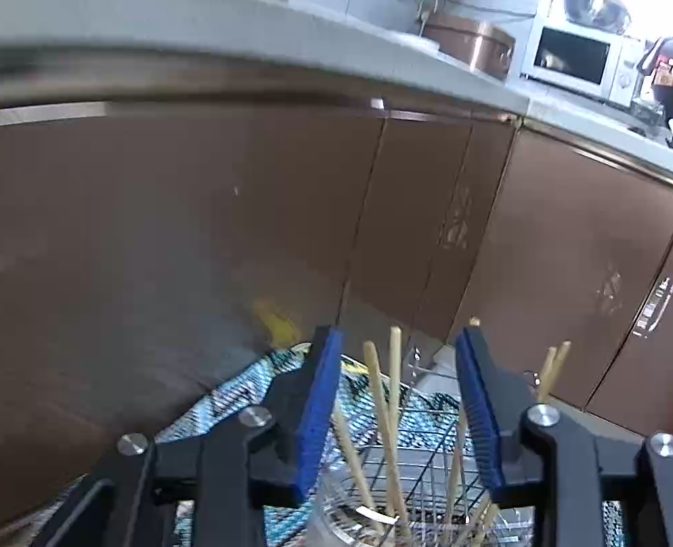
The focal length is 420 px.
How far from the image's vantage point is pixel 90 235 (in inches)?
8.87

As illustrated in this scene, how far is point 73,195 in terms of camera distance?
0.671ft

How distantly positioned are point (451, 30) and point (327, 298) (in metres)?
1.08

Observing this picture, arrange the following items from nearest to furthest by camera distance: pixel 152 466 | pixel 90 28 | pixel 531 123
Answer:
pixel 152 466 < pixel 90 28 < pixel 531 123

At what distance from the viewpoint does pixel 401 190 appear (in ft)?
1.75

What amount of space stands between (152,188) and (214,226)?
0.225ft

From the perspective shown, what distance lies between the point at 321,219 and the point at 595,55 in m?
1.29

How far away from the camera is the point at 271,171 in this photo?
330 mm

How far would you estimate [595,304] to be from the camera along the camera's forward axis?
0.87 meters

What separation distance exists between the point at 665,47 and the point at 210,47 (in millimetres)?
1269

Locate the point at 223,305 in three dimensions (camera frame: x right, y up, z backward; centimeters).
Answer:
(-10.0, -2.9, -35.7)

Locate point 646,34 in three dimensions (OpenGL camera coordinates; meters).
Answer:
(1.074, 0.828, -0.976)

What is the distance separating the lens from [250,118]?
0.940ft

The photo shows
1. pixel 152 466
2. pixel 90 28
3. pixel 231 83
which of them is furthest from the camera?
pixel 231 83

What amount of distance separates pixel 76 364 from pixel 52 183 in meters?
0.13

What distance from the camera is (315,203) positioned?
400 mm

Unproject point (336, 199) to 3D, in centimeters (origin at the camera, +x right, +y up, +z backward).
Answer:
(0.0, 7.6, -42.5)

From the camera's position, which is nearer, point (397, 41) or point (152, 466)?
point (152, 466)

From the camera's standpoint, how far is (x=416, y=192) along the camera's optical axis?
0.58 meters

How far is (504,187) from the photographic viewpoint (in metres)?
0.94

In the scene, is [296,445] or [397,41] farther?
[397,41]

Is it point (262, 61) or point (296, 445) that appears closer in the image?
point (296, 445)

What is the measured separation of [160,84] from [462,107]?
1.619 ft
